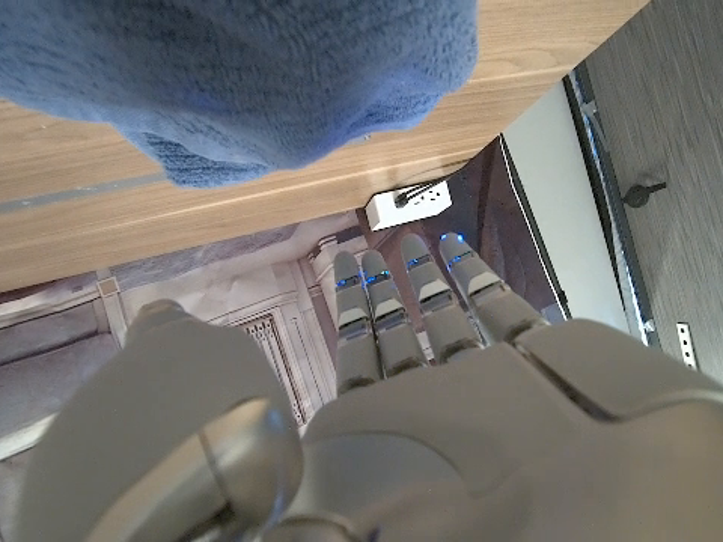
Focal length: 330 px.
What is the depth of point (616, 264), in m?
1.629
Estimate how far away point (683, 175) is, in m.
1.288
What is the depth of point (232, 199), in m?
0.420
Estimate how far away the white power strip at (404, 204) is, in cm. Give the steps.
Physical size ≈ 15.5 cm
Edges: (366, 214), (450, 193)
Size in pixels = √((450 - 366)² + (214 - 193)²) = 87 px
Distance = focal length × physical size / size in pixels = 330 × 15.5 / 87 = 58.8 cm
